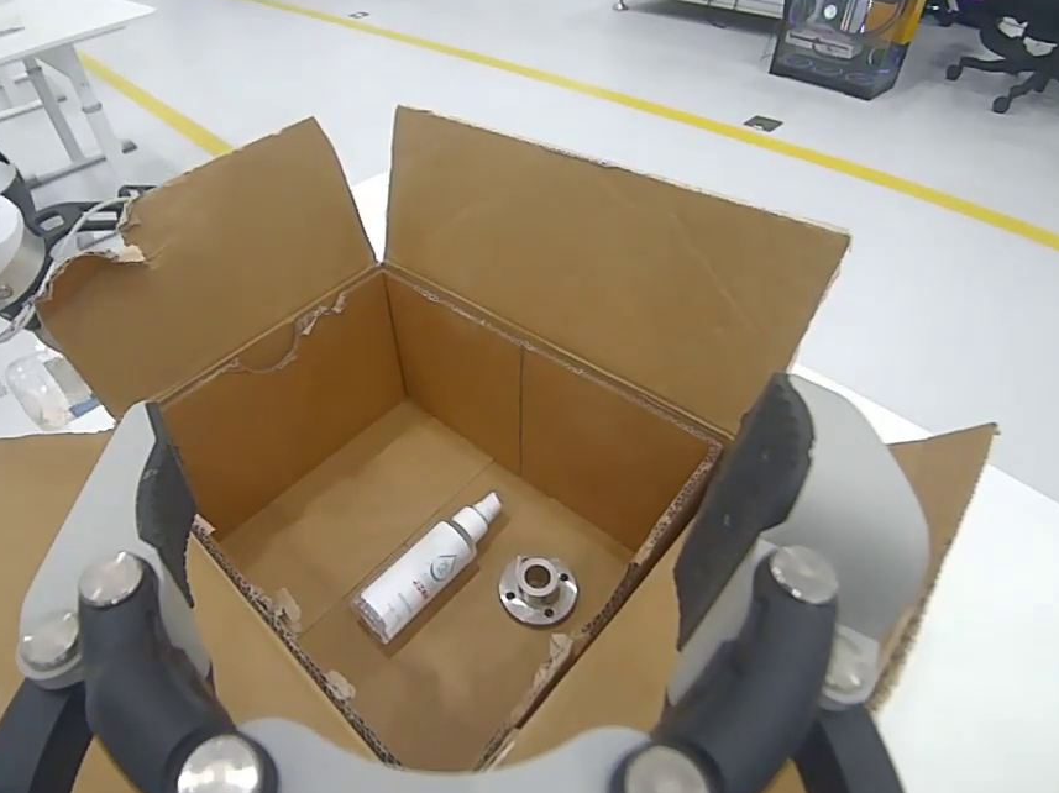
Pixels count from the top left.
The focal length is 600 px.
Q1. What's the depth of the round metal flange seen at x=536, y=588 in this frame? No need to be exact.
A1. Approximately 44 cm.

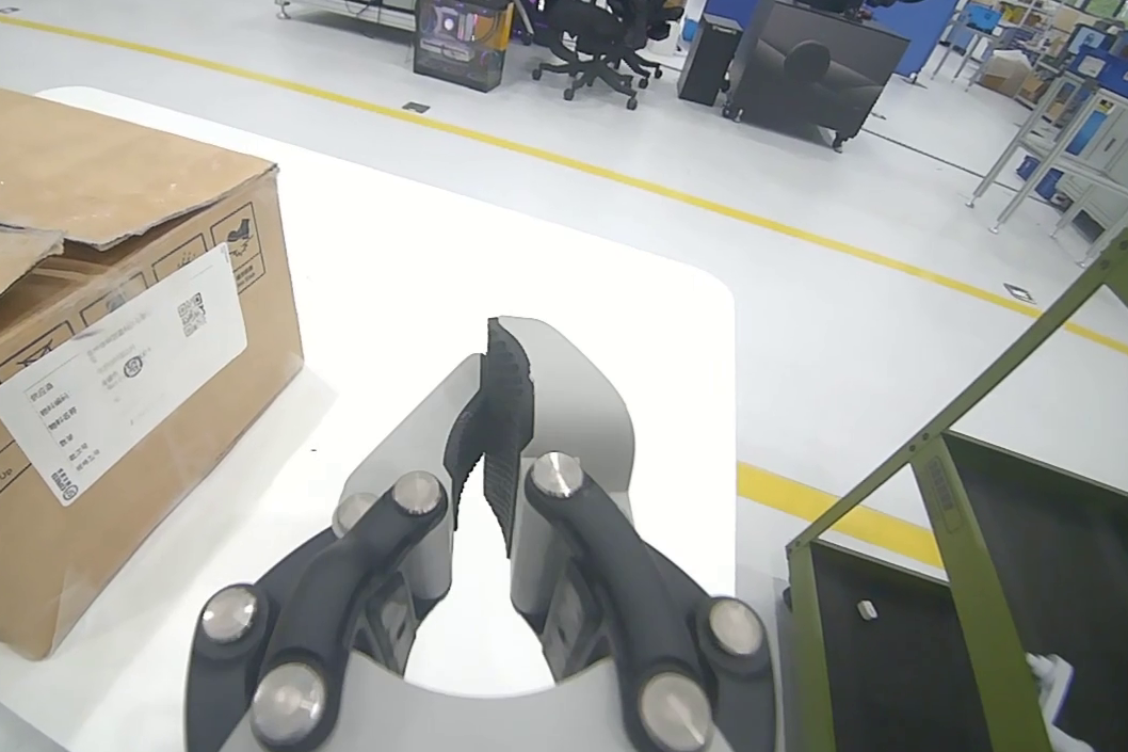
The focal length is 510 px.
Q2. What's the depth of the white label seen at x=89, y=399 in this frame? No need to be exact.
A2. Approximately 22 cm.

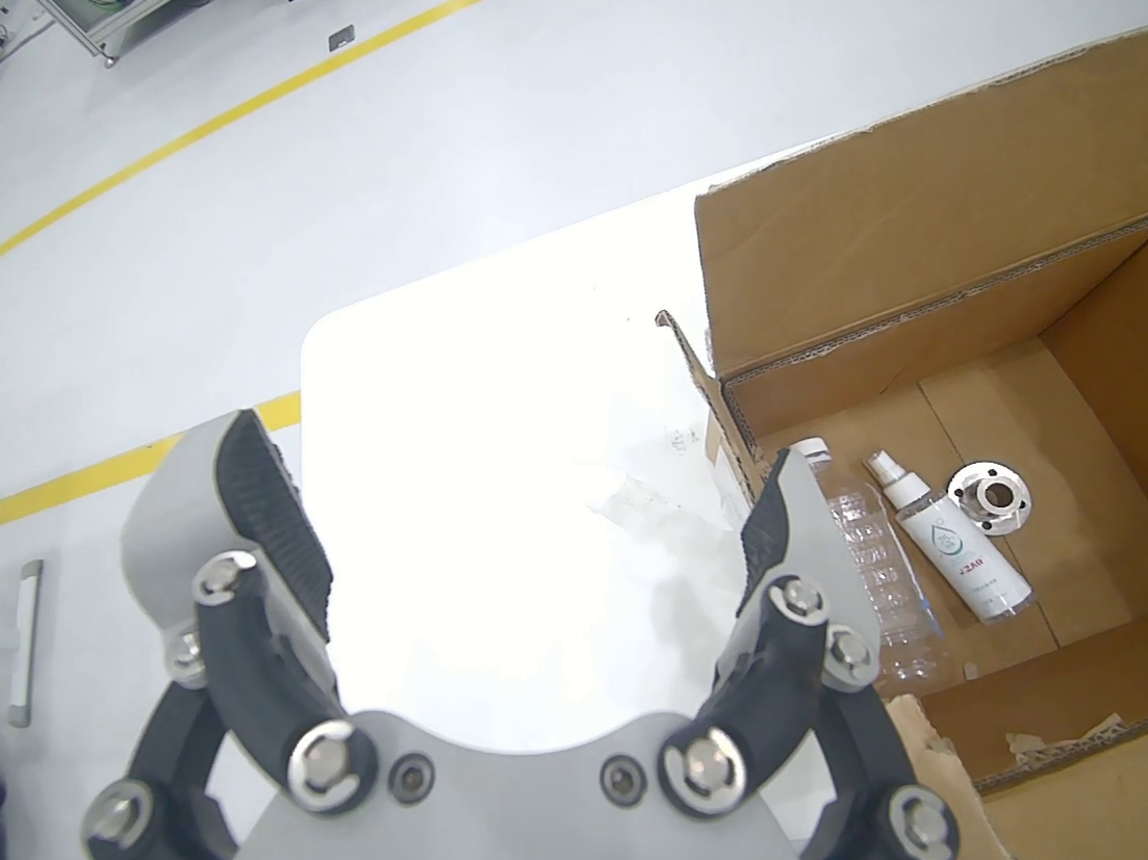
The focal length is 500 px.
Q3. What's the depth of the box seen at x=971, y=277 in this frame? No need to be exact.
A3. Approximately 27 cm.

